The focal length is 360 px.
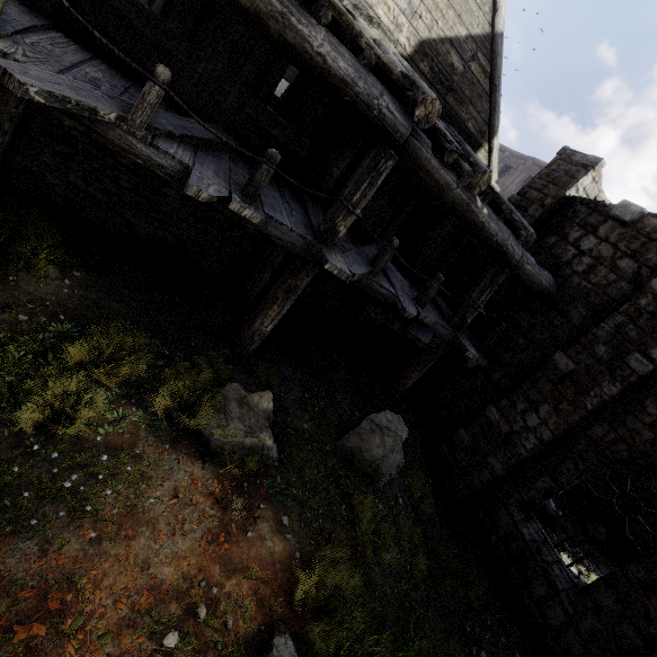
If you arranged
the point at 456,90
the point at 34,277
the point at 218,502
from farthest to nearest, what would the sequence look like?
the point at 456,90, the point at 34,277, the point at 218,502

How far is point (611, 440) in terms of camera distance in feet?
23.3

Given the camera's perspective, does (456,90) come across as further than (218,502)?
Yes

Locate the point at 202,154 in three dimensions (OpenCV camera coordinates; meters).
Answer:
(-1.83, -2.53, 5.26)

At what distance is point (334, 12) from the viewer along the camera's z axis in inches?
175

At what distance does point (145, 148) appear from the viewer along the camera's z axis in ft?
14.5

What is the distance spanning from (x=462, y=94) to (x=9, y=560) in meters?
9.91

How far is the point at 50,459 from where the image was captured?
3738 mm

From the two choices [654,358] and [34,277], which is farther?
[654,358]

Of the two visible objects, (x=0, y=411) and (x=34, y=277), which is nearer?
(x=0, y=411)

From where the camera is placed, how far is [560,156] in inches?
394

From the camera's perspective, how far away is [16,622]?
280cm

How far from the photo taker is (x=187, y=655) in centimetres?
319

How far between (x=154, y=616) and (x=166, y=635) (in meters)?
0.20

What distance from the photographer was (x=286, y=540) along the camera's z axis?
4.52m

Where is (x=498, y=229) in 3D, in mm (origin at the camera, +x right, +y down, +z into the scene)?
(3447, -2012, 7150)

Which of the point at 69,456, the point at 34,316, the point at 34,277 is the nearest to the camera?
the point at 69,456

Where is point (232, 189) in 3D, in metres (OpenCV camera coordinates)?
(-1.33, -1.94, 5.04)

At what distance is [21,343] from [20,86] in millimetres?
2839

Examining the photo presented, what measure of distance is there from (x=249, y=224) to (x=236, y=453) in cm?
324

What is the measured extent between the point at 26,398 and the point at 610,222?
11.7 m

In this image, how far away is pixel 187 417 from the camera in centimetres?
506

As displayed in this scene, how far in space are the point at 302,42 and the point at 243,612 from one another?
638 cm
